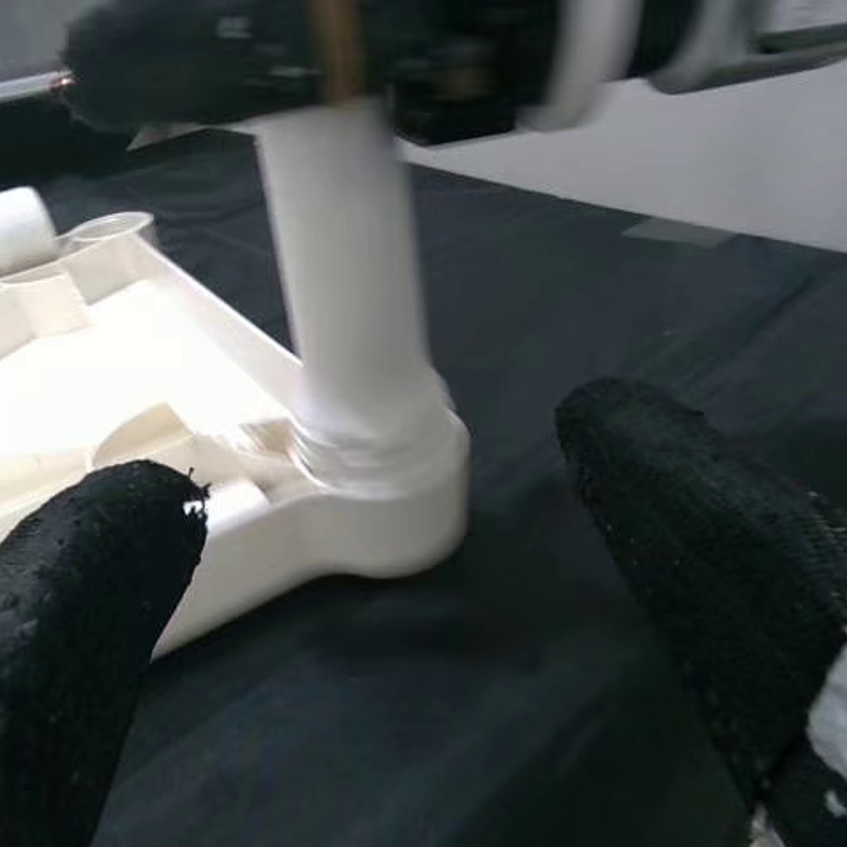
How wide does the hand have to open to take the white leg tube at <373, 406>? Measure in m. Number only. 0.035
